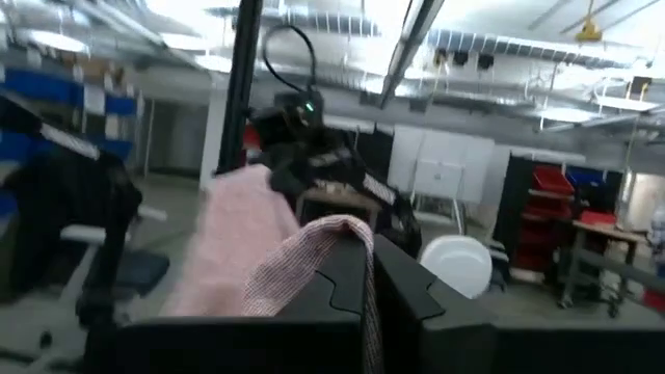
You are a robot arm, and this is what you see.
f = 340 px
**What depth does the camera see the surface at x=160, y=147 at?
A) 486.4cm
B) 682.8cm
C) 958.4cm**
A)

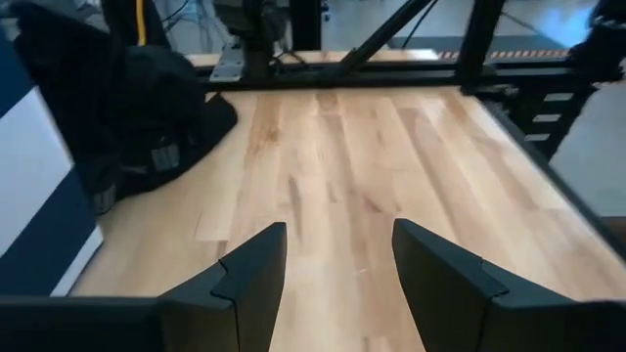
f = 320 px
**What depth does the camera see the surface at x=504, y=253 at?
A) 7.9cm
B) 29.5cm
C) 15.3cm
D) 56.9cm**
B)

